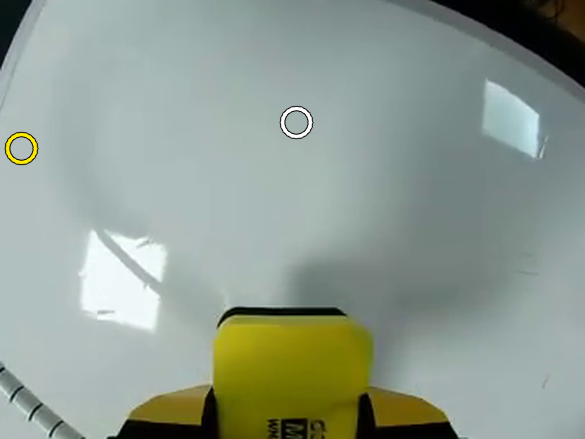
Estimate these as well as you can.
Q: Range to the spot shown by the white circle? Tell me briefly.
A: Close to 7.1 inches.
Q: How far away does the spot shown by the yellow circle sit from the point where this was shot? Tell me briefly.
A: 6.6 inches, roughly.
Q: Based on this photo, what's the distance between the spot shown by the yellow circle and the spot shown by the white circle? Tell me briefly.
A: roughly 7.0 inches
